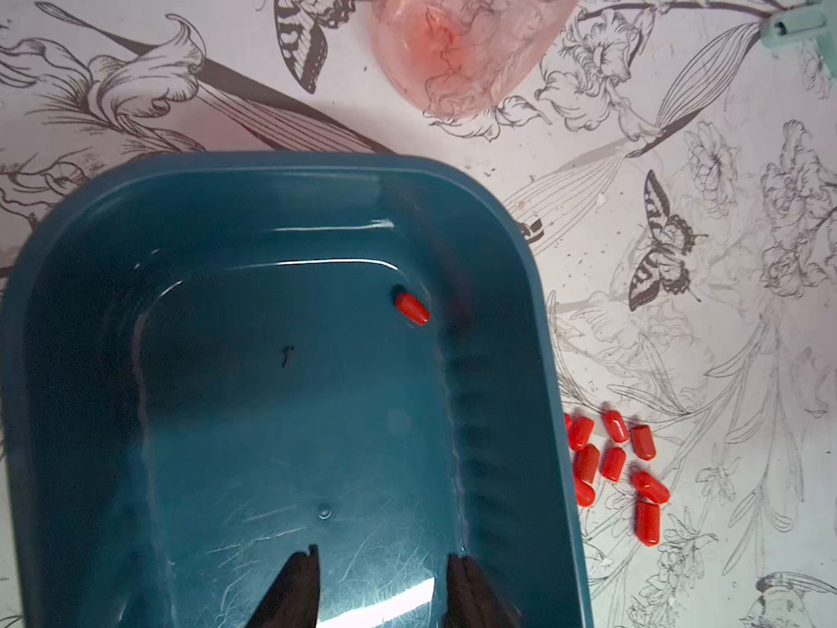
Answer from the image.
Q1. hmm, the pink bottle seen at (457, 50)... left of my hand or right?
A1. right

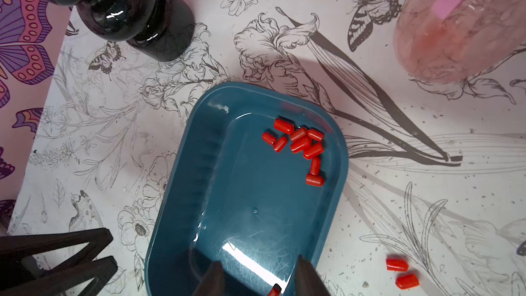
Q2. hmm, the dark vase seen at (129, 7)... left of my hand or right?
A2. left

